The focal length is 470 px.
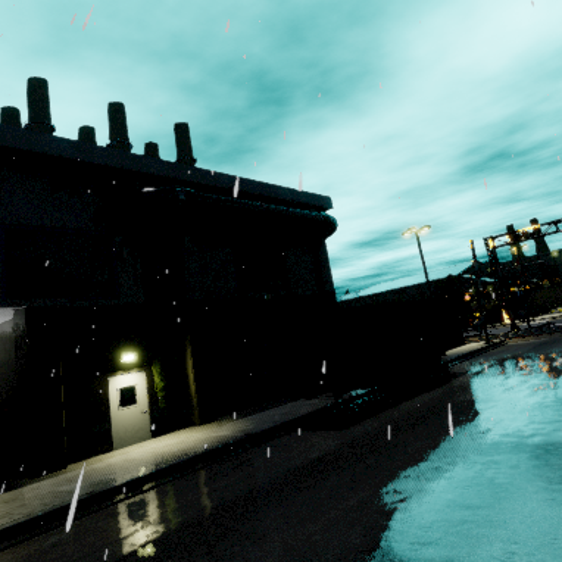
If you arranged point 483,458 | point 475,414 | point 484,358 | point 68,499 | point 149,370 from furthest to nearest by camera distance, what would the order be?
1. point 484,358
2. point 149,370
3. point 475,414
4. point 68,499
5. point 483,458

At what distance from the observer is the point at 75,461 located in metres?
15.7

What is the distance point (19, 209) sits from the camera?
15715 millimetres

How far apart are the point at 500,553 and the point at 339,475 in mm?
4531

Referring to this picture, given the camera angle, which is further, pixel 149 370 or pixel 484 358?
pixel 484 358

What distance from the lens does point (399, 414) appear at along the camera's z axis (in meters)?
15.4

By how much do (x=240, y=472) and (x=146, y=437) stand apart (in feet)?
23.5

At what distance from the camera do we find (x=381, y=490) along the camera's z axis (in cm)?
870

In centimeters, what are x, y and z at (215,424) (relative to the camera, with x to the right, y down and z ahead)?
(-244, 534, 1860)

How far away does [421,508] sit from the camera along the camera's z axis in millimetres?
7581

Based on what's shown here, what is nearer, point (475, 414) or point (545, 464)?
point (545, 464)

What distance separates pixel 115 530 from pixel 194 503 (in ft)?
4.95

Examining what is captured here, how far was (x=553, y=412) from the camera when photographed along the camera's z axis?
39.1 feet

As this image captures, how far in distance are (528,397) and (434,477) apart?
23.1 ft

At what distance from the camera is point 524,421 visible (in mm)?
11603

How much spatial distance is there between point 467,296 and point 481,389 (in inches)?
746

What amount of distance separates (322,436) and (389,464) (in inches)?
165

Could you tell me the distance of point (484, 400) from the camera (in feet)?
49.2

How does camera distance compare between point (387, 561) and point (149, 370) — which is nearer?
point (387, 561)

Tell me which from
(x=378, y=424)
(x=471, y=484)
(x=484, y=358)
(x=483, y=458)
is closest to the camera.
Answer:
(x=471, y=484)

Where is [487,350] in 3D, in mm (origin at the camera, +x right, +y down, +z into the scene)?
(13557, 4437, 31049)

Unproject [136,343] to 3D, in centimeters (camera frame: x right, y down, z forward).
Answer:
(-536, 224, 1802)

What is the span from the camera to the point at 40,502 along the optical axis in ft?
37.3
